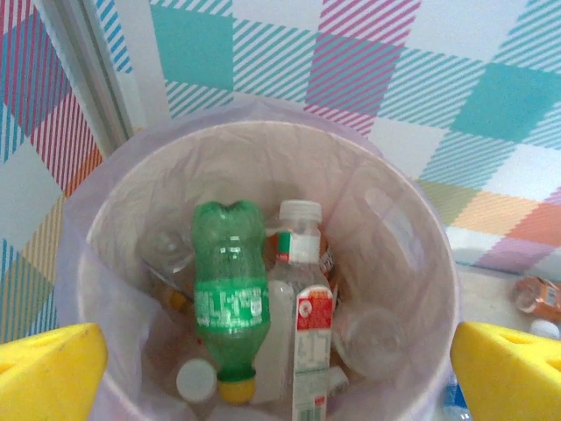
**For the red-labelled bottle located at (304,321), what's the left/right correction for the gripper? Report lengths in cm. Return JSON. Use signs: + is right.**
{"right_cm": 2.4}

**How far is the bin located at (412,211) in front of your fingers, counting only the gripper's forward direction? Report lengths in cm. Return JSON.**
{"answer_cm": 18.9}

**Measure the gap from the fingertips to the green bottle located at (229,293). Report lengths in cm. Return JSON.**
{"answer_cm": 17.4}

**How big is the sideways gap from the hand to the bin located at (412,211), and which way? Report lengths in cm. Return JSON. Count right as positive.**
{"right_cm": 11.4}

**how far is the red-labelled bottle located at (304,321) in front of gripper along the direction its pointing
Report lengths in cm. Return JSON.**
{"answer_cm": 15.5}

